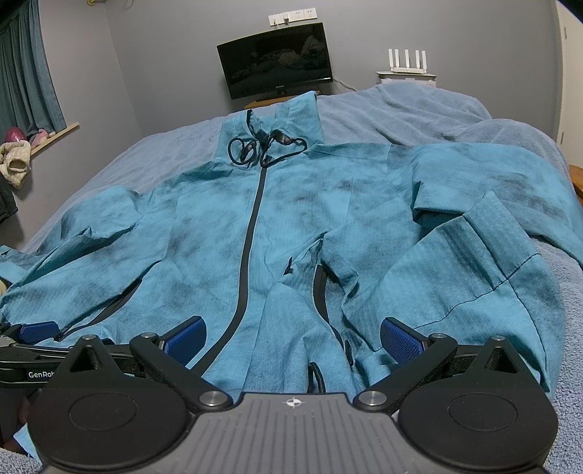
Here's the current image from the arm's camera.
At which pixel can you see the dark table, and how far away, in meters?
Not in the image
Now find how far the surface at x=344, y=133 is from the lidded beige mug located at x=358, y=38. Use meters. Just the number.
No lidded beige mug in this image
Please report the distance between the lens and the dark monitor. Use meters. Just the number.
1.685
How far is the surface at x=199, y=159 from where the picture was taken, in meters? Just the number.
0.801
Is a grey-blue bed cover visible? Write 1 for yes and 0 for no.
1
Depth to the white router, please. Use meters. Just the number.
1.584
